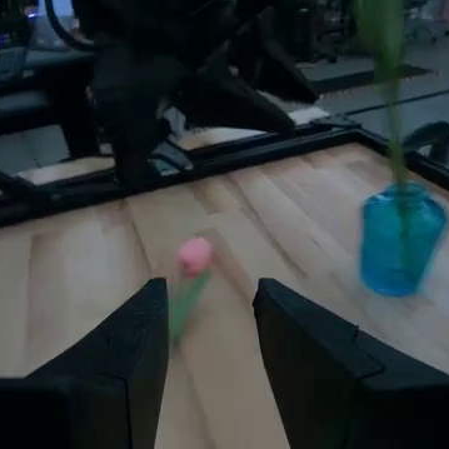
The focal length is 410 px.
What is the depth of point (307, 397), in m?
0.07
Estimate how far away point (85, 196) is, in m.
0.58
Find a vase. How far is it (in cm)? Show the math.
Pixel: (397, 247)
Opposite edges: (401, 296), (405, 184)
Size in pixels = √((405 - 401)² + (296 - 184)²) = 112 px
Physical size ≈ 10.5 cm
Distance from the camera = focal length × physical size / size in pixels = 410 × 10.5 / 112 = 38.4 cm
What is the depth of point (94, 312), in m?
0.40
